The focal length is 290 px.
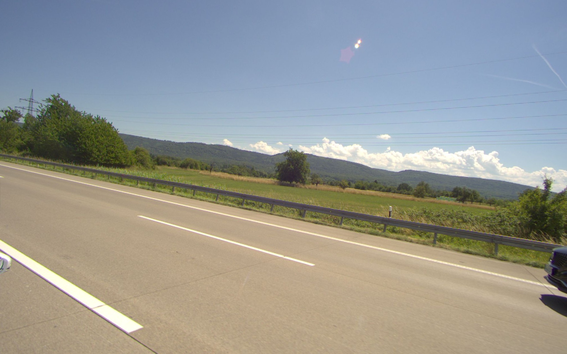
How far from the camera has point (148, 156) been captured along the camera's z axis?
6956cm

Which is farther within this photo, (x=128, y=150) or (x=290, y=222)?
(x=128, y=150)

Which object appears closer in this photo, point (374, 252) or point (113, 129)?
point (374, 252)

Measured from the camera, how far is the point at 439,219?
18725mm

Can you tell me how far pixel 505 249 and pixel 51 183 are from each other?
22618 millimetres

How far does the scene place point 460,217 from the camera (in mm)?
19283

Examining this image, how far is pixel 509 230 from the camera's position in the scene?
54.9 feet

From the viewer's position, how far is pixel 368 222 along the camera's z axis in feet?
52.3

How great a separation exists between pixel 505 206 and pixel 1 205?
25559mm

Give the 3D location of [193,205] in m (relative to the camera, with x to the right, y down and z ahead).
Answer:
(-4.35, 0.96, 13.97)

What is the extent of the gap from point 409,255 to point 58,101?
2546 inches

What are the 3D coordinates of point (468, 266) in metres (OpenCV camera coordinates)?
(5.02, 2.15, 7.96)

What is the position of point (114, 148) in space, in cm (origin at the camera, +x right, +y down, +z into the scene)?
(-3175, -645, 5417)

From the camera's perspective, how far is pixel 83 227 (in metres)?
6.47

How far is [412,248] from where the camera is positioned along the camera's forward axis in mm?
9847

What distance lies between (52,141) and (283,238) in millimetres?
53721

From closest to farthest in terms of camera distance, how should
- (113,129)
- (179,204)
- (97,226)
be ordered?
1. (97,226)
2. (179,204)
3. (113,129)

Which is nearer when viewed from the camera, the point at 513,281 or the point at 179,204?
the point at 513,281

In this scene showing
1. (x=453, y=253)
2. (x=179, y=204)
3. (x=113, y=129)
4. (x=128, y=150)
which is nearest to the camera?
(x=453, y=253)

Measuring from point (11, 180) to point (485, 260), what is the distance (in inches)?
817

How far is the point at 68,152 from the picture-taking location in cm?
4746

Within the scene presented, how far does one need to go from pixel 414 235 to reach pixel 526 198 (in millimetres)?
11391

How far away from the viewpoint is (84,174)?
83.7 feet
